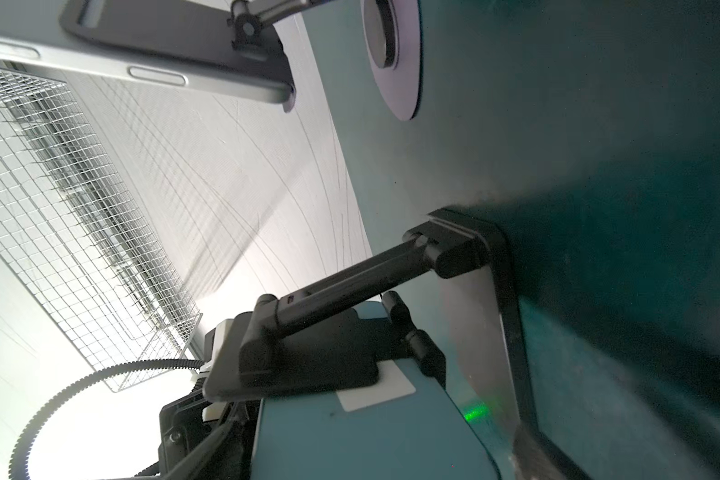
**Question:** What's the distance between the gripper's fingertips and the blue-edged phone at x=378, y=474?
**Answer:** around 0.9 cm

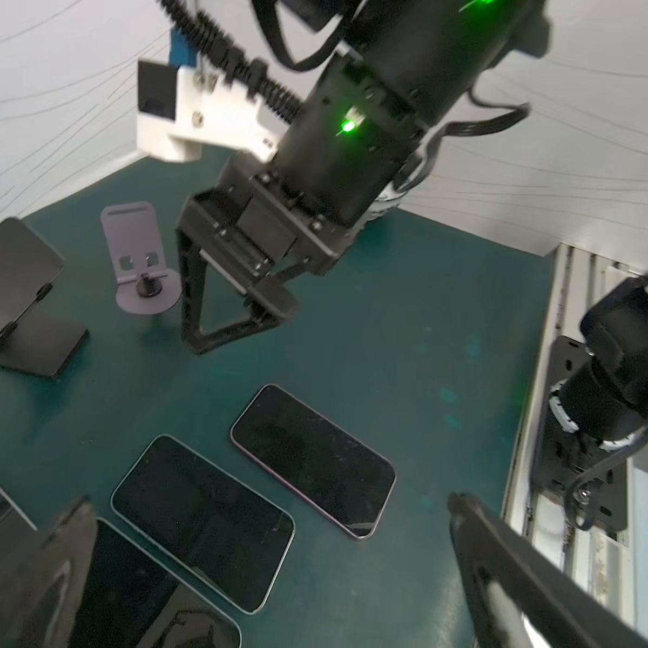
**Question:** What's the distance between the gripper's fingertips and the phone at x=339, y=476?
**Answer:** around 25.8 cm

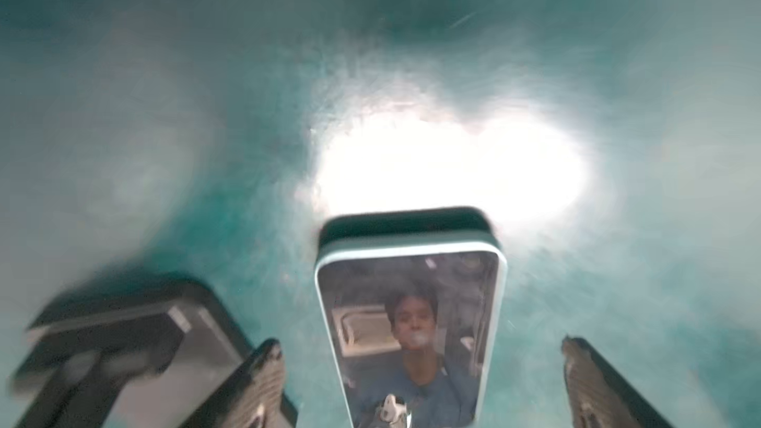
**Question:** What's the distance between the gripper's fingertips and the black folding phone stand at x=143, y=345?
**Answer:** around 10.2 cm

